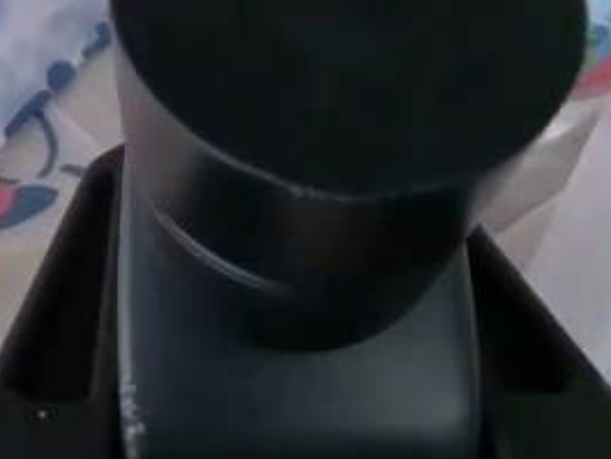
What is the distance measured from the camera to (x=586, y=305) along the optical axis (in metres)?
0.142

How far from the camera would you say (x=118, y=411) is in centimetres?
8.0

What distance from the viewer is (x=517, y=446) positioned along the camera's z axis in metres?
0.081

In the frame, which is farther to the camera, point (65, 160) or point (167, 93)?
point (65, 160)

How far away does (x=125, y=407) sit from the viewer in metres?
0.075

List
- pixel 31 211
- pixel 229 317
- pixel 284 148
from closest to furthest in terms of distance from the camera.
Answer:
pixel 284 148 < pixel 229 317 < pixel 31 211

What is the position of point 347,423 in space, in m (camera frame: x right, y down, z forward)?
(0.004, 0.019, 0.076)

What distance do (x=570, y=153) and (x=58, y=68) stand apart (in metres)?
0.129

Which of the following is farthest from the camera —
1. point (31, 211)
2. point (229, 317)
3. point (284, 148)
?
point (31, 211)

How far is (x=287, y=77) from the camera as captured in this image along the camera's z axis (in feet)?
0.165

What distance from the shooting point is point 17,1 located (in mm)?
197

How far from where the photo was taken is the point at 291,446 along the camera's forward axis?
0.075 metres

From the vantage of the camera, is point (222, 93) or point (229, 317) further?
point (229, 317)

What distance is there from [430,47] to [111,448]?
51 millimetres

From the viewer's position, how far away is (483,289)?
0.101 meters

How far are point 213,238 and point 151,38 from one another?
1.7cm

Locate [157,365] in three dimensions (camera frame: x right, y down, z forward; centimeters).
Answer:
(-1.5, 1.4, 7.4)

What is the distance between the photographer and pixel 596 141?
0.512ft

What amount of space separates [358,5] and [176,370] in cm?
4.0

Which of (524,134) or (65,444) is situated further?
(65,444)

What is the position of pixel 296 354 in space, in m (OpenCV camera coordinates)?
(-0.001, 0.012, 0.076)

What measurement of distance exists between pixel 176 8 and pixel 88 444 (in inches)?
1.82
